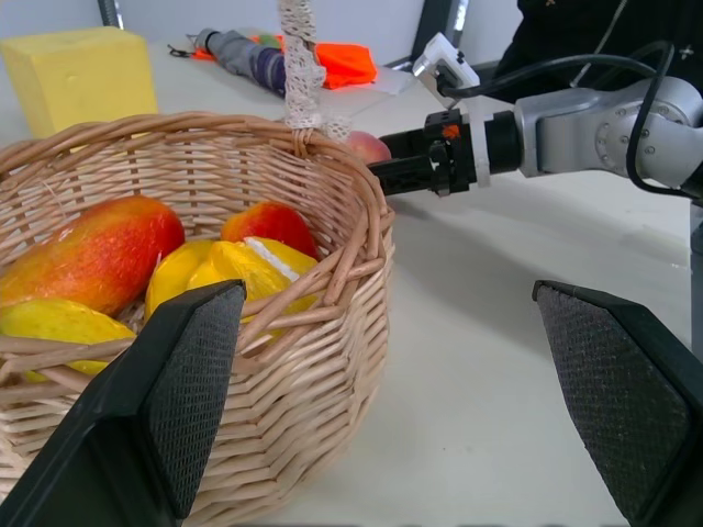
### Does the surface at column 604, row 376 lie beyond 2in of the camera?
Yes

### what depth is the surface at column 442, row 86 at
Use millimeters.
322mm

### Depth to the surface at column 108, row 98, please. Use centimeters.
37.6cm

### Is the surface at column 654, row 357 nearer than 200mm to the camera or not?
Yes

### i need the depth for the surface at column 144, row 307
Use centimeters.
21.8cm

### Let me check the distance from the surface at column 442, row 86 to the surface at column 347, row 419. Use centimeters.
25.5cm

